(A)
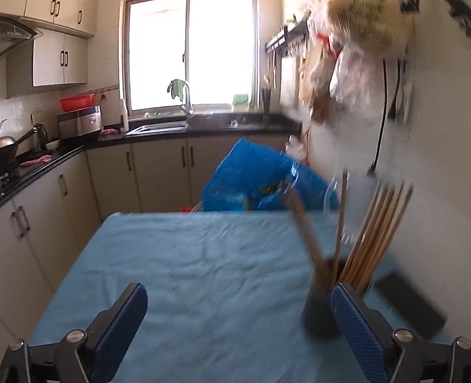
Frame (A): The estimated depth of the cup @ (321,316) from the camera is 0.3 metres.
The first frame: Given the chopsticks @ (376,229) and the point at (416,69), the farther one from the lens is the point at (416,69).
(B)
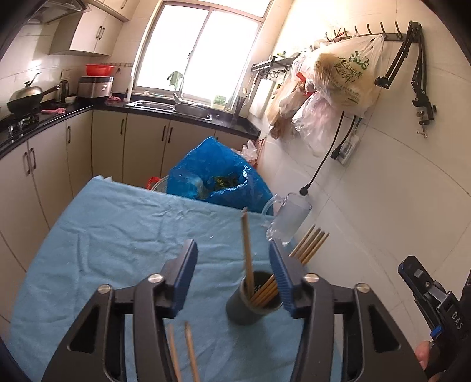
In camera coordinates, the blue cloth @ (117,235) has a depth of 0.4 metres.
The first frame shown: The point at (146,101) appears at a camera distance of 1.9 metres.
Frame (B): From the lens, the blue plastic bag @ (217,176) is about 0.8 metres away.
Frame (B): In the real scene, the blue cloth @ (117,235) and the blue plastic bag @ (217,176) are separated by 0.6 metres, point to point.
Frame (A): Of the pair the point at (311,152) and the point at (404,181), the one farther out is the point at (311,152).
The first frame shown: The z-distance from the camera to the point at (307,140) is 1.3 metres.
